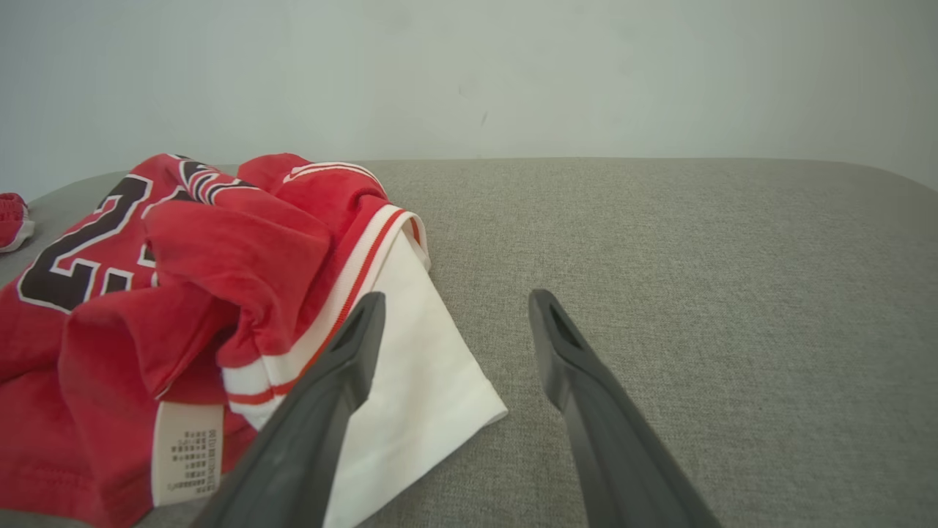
<question>Quick question, how long is the small white care label at [187, 431]?
(1) 3.3 cm (2) 5.3 cm</question>
<answer>(1)</answer>
